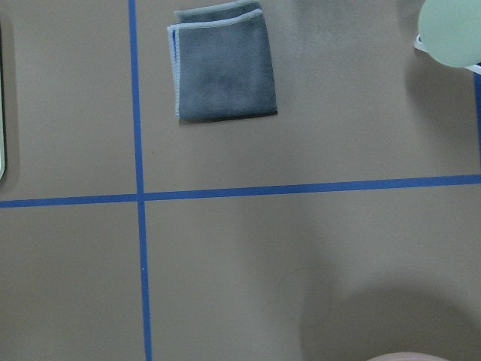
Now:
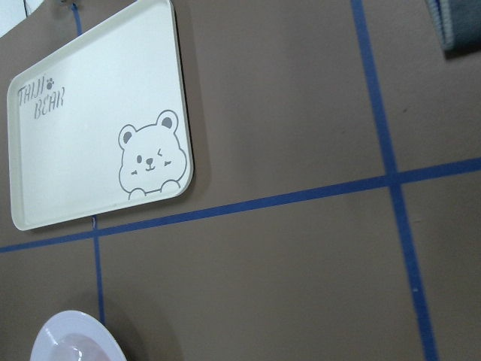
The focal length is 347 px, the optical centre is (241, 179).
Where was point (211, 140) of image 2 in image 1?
[22, 145]
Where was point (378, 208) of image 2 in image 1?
[129, 215]
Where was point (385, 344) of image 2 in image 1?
[123, 303]
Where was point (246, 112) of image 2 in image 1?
[51, 129]
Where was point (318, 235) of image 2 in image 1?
[91, 229]
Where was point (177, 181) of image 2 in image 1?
out of view
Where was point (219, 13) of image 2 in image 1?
[39, 42]
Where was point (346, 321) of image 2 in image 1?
[102, 288]
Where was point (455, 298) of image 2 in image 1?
[163, 276]
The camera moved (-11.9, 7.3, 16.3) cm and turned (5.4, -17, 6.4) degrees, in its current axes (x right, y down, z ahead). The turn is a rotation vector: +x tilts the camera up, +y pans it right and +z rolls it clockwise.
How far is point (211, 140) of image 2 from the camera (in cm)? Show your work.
Match in image 1: (22, 145)
Lens distortion: small
Without the rotation = (22, 145) rotated by (-5.4, 17, -6.4) degrees = (146, 196)
Parallax in x = 146 - 211 = -65 px
Pixels from centre = 146 - 241 = -95 px
Depth = (focal length * move right - pixels from centre * move ahead) / parallax = (347 * (-11.9) - (-95) * 16.3) / (-65) = (-4129.3 - (-1548.5)) / (-65) = -2580.8 / (-65) = 39.7 cm
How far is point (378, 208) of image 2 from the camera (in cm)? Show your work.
Match in image 1: (129, 215)
Lens distortion: small
Without the rotation = (129, 215) rotated by (-5.4, 17, -6.4) degrees = (241, 252)
Parallax in x = 241 - 378 = -137 px
Pixels from centre = 241 - 241 = 0 px
Depth = (focal length * move right - pixels from centre * move ahead) / parallax = (347 * (-11.9) - 0 * 16.3) / (-137) = (-4129.3 - 0) / (-137) = -4129.3 / (-137) = 30.1 cm
